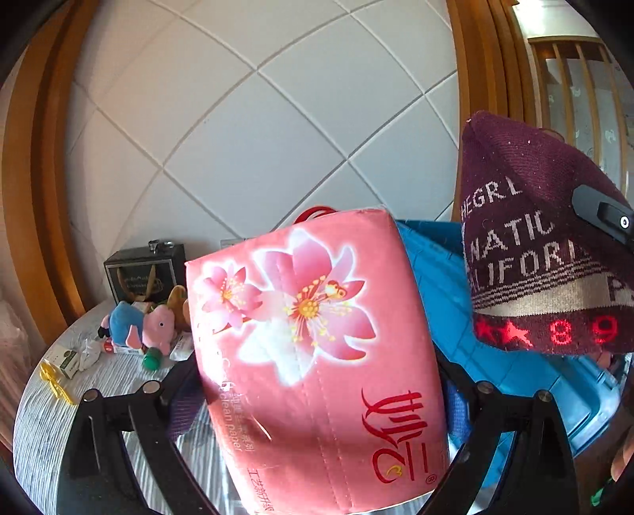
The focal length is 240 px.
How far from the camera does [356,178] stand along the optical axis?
75.1 cm

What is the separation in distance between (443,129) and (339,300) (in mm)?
965

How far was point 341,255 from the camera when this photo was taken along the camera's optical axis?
0.09m

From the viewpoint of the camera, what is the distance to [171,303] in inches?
21.05

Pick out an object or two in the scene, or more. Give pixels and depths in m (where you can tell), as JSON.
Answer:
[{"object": "desk", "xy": [47, 396]}, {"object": "pink-and-blue plush toy", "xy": [138, 329], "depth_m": 0.450}, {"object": "pink tissue pack", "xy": [309, 349], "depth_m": 0.086}]

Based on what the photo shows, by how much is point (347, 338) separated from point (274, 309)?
0.097ft

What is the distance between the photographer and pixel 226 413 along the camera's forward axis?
0.08 m

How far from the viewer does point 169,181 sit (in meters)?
0.62

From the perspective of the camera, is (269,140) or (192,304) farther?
(269,140)

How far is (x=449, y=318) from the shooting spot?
30.6 centimetres

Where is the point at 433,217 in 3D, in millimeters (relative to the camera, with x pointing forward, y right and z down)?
(871, 465, -202)

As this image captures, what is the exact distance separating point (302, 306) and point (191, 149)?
2.387 feet

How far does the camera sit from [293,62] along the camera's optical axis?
21.56 inches

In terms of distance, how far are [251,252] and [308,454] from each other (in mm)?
84

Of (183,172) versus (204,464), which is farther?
(183,172)

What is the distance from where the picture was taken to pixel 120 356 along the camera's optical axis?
447mm

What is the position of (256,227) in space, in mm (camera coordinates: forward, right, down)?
(748, -185, -129)

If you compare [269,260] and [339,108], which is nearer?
[269,260]
